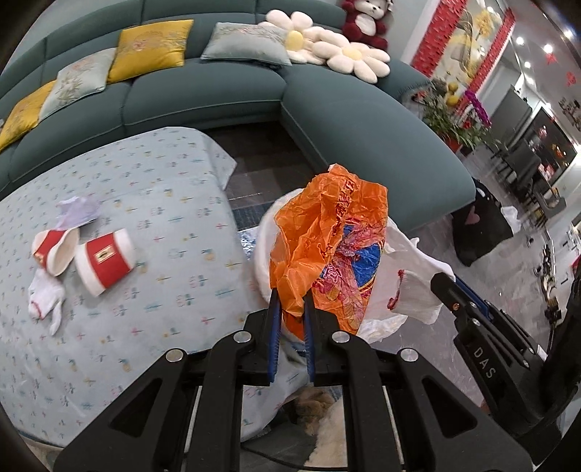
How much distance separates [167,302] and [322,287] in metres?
0.21

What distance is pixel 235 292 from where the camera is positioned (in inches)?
10.64

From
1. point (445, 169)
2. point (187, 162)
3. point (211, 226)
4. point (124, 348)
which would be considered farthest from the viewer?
point (445, 169)

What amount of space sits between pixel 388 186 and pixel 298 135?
17.71 inches

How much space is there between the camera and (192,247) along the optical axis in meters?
0.29

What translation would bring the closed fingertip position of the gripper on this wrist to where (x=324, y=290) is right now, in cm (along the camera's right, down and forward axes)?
(2.2, 0.0, 0.9)

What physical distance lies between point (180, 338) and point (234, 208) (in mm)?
708

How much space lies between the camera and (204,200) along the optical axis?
1.094 feet

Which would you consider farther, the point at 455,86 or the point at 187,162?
the point at 455,86

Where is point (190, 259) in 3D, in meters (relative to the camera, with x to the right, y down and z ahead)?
(-0.136, 0.031, 0.279)

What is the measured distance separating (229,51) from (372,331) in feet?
3.83

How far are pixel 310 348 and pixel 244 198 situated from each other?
2.946 ft

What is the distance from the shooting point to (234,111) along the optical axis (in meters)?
0.83

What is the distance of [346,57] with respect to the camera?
3.322 ft

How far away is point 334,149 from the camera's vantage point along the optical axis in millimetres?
658

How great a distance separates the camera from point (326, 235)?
0.465 ft

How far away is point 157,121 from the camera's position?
2.209 ft

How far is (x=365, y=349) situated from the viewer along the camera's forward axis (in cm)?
6.8

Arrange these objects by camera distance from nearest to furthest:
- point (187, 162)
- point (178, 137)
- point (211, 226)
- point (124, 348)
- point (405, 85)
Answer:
point (124, 348) < point (211, 226) < point (187, 162) < point (178, 137) < point (405, 85)

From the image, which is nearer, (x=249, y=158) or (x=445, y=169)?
(x=445, y=169)

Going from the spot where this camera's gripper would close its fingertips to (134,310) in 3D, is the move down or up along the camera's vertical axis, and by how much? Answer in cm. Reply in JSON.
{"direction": "down", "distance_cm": 6.0}

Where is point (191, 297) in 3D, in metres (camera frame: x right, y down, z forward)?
(-0.124, 0.077, 0.254)

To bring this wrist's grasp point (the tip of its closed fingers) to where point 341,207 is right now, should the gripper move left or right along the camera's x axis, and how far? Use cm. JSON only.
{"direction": "right", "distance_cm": 3.6}

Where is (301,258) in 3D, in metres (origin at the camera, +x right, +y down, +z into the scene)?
(0.006, 0.013, 0.132)

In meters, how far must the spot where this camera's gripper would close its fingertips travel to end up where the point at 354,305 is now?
0.04

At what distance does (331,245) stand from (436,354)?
3.261 ft

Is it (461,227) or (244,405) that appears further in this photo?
(461,227)
